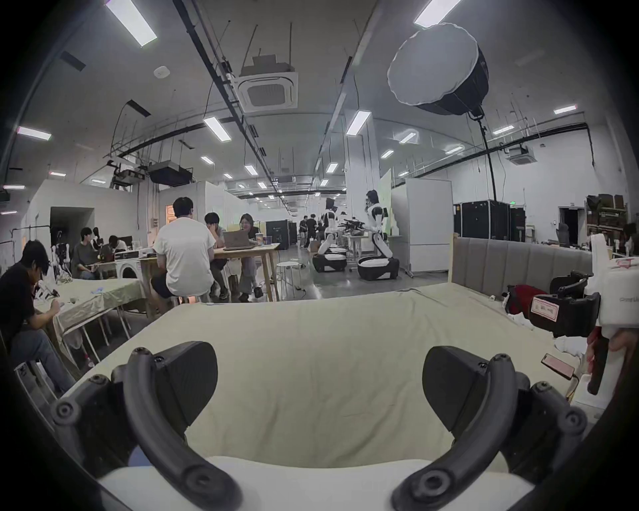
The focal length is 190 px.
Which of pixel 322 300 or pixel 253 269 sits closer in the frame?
pixel 322 300

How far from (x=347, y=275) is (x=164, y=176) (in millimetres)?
6487

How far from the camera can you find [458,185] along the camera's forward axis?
5.877m

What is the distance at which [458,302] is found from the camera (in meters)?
0.869

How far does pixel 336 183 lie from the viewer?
774.1 centimetres

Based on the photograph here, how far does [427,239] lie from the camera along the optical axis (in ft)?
10.019

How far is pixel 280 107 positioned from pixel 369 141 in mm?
3875

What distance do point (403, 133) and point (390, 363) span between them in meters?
8.115

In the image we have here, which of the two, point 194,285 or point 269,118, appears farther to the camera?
point 269,118

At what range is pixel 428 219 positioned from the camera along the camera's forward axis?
300.4cm

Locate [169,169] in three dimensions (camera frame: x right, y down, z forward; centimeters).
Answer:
(-477.3, -277.0, 437.2)

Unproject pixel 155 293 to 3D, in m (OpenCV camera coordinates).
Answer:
(-1.579, 0.357, 1.346)

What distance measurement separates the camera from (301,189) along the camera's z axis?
8102 mm

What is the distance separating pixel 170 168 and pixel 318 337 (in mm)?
6710

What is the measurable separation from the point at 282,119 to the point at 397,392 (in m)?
7.397

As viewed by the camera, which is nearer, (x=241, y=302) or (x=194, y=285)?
(x=194, y=285)

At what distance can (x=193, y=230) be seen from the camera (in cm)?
136.1

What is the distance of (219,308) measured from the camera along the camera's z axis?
3.296ft

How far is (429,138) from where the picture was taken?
19.835 ft

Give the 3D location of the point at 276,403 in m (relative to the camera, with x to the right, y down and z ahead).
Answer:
(-0.112, 0.377, 0.383)

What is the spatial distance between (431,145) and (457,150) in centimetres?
126.7

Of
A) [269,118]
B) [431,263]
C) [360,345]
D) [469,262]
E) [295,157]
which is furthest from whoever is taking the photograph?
[295,157]

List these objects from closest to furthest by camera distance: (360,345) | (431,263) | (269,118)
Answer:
(360,345) → (431,263) → (269,118)
